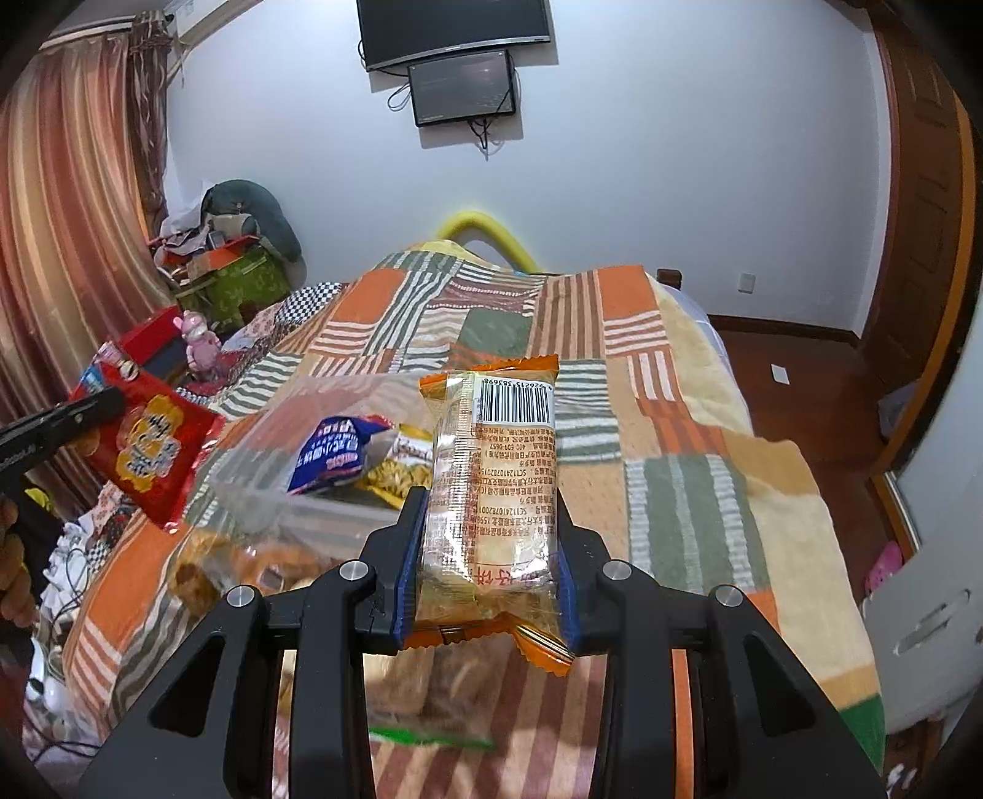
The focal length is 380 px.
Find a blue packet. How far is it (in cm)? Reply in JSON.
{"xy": [332, 456], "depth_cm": 29.7}
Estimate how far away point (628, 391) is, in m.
0.475
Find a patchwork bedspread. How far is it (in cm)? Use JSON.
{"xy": [663, 464], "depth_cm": 27.5}
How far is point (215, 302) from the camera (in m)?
1.347
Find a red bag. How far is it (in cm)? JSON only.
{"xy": [169, 423], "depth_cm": 19.0}
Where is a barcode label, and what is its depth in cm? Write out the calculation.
Position in the image: (503, 401)
Endpoints: (477, 399), (553, 404)
Apparent size = sqrt((553 - 477)^2 + (404 - 399)^2) = 76 px
True size ≈ 2.3 cm
Depth = focal length * true size / apparent size = 380 * 2.3 / 76 = 11.5 cm
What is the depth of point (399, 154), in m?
1.308
